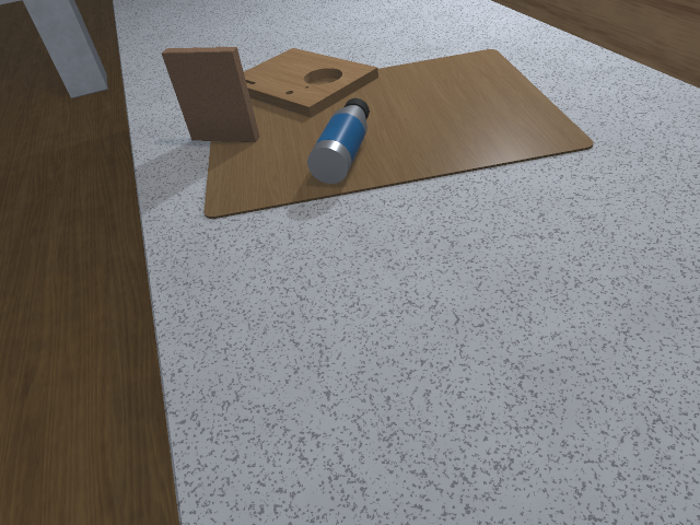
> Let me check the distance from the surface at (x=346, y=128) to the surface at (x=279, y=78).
~23.7 centimeters
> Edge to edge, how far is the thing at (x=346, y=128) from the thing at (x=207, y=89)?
~9.5 centimeters
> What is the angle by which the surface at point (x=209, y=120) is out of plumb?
~0 degrees
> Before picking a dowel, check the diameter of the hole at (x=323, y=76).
~5.4 centimeters
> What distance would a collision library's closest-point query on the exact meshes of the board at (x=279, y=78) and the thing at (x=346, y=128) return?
~5.6 centimeters
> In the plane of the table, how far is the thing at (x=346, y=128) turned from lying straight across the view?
~75 degrees
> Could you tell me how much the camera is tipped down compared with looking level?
~42 degrees
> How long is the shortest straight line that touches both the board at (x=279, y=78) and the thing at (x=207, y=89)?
~6.8 centimeters
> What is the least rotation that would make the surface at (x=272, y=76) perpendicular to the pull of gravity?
~0 degrees
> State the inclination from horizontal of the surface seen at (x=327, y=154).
~89 degrees
